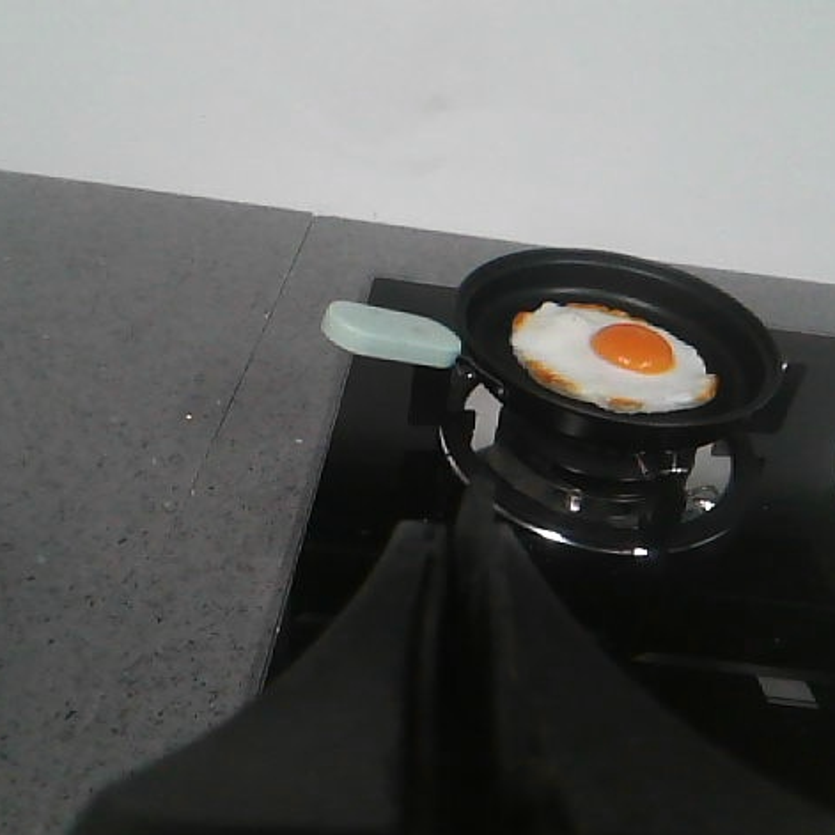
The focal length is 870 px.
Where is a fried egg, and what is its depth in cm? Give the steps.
Pixel: (600, 355)
Opposite edges: (513, 327), (714, 393)
Apparent size = √((714 - 513)² + (393 - 327)²) = 212 px
Physical size ≈ 10.6 cm
Depth = focal length × physical size / apparent size = 870 × 10.6 / 212 = 43.5 cm
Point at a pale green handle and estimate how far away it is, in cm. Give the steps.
Pixel: (364, 328)
Opposite edges: (323, 321), (459, 349)
Apparent size = √((459 - 323)² + (349 - 321)²) = 139 px
Physical size ≈ 6.1 cm
Depth = focal length × physical size / apparent size = 870 × 6.1 / 139 = 38.2 cm
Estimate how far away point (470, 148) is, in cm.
67.5
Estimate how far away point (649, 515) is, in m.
0.434
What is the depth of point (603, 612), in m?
0.395
